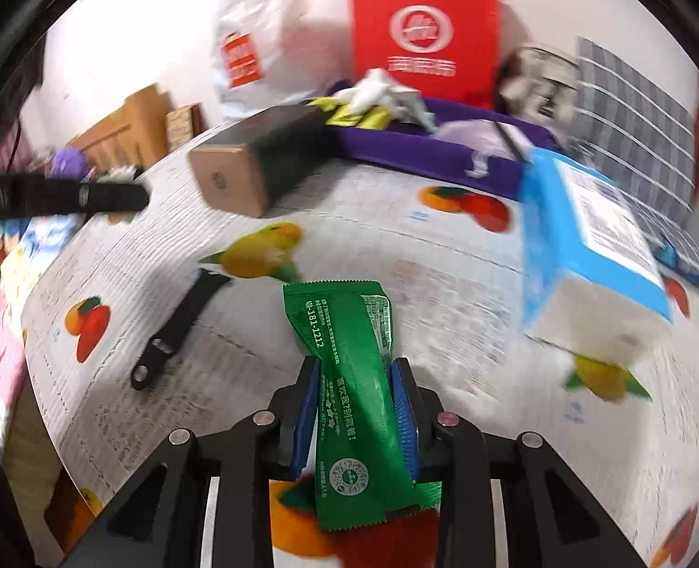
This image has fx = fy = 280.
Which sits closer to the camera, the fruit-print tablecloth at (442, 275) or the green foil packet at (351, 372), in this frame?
The green foil packet is nearer.
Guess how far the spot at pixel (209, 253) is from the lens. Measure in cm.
Roughly 19.7 centimetres from the viewpoint.
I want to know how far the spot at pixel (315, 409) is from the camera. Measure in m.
That's 0.093 metres.
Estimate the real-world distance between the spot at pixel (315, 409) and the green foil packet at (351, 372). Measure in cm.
Roughly 2.4 centimetres in a straight line.
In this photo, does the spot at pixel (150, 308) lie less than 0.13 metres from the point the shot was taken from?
no
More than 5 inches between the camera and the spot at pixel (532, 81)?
yes
